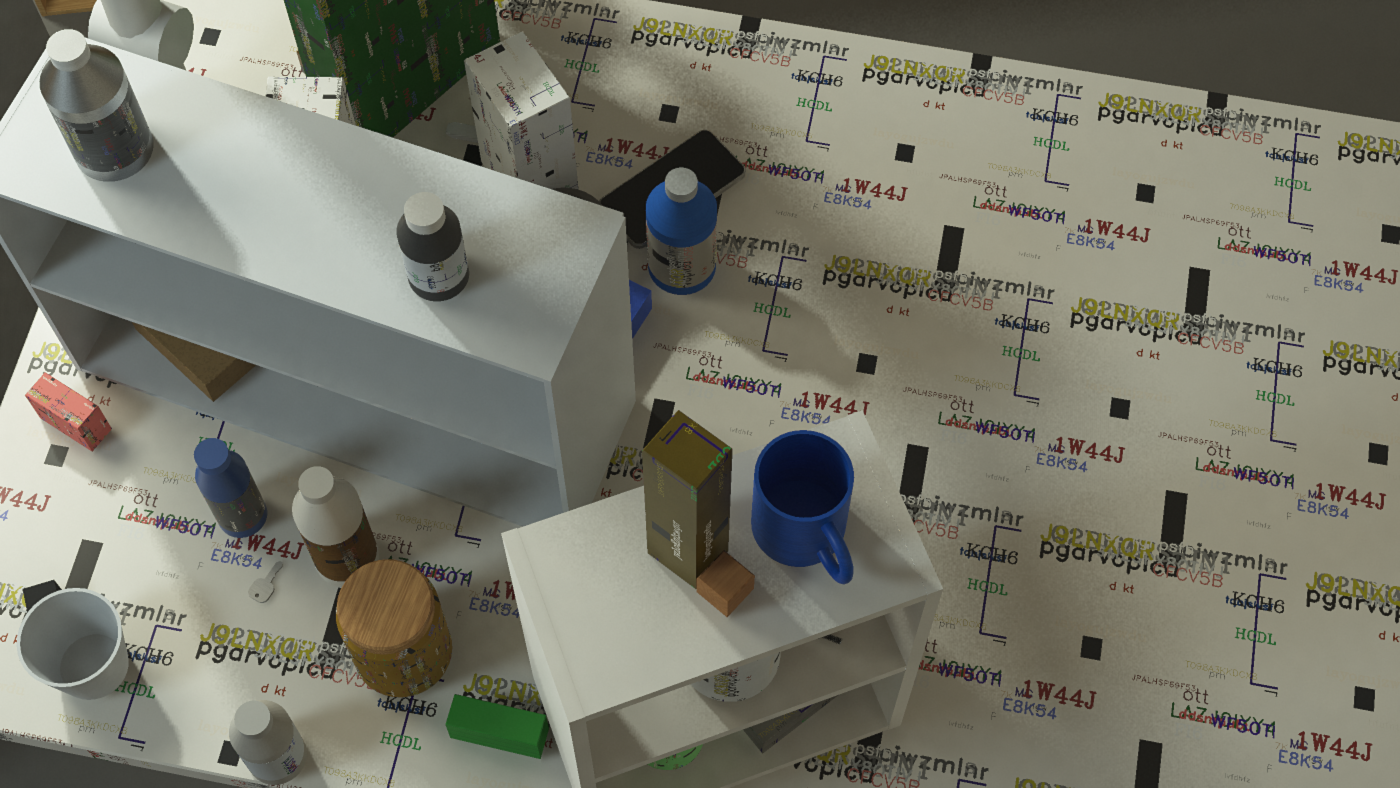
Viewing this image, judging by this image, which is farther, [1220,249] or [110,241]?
[1220,249]

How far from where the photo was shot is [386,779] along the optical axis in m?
1.808

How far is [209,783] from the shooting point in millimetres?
2420

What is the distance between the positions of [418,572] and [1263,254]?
90.3cm

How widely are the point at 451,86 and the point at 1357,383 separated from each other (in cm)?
95.8

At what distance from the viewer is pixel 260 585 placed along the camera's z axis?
6.181 feet

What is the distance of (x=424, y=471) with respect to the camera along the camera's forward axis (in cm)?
193.1

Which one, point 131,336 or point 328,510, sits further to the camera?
point 131,336

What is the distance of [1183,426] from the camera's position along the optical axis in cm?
196.1

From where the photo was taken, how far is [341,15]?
1885 mm

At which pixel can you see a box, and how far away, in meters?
[68, 411], 1.907 meters

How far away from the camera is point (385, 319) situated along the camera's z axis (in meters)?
1.622

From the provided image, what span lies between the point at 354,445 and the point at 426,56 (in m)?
0.405

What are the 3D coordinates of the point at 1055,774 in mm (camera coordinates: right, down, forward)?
(315, 337, 1812)

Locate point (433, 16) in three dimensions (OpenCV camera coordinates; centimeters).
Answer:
(-26.2, -37.1, 201.2)

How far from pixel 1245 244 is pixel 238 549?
102.9 cm

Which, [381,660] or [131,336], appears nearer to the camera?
[381,660]

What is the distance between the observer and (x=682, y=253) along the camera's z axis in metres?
1.948
